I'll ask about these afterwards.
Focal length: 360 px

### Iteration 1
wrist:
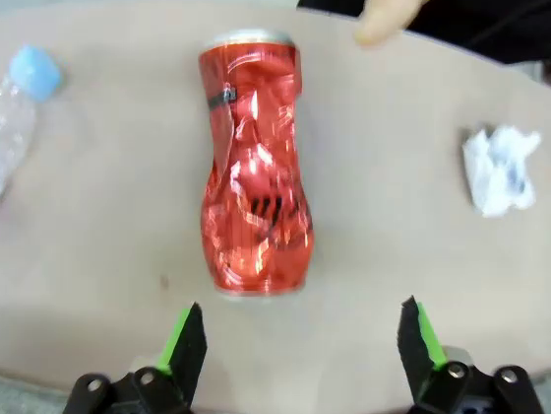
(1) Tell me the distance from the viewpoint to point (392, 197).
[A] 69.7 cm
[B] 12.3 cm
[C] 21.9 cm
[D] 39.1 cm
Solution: C
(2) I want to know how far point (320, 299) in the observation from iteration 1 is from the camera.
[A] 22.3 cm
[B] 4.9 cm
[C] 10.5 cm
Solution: A

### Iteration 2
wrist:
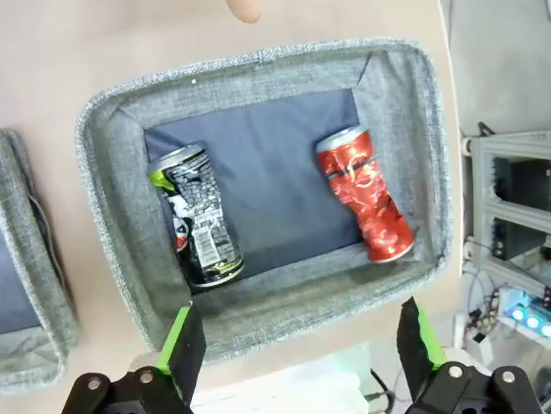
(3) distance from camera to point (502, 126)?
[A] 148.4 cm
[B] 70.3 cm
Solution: A
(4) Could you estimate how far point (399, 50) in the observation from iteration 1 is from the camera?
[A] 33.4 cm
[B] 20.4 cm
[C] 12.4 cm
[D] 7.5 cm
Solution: B
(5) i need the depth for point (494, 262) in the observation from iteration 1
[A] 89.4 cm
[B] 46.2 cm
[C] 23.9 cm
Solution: C
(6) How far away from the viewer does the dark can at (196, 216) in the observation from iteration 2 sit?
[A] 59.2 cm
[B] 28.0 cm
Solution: B
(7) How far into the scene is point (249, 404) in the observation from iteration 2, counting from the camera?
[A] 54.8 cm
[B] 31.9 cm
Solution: A
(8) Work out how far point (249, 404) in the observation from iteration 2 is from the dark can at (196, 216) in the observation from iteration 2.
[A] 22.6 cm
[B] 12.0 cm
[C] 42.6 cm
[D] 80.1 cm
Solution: C
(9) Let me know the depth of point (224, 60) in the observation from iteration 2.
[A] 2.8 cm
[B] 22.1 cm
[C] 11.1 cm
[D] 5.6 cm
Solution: B
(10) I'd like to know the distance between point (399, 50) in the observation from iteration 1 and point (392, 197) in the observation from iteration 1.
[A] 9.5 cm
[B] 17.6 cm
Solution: A
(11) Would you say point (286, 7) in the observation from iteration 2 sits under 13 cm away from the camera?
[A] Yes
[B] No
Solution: B
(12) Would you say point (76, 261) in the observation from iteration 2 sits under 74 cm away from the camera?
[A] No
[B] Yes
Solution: B
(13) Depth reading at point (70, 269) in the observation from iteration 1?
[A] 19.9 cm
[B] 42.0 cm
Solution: A
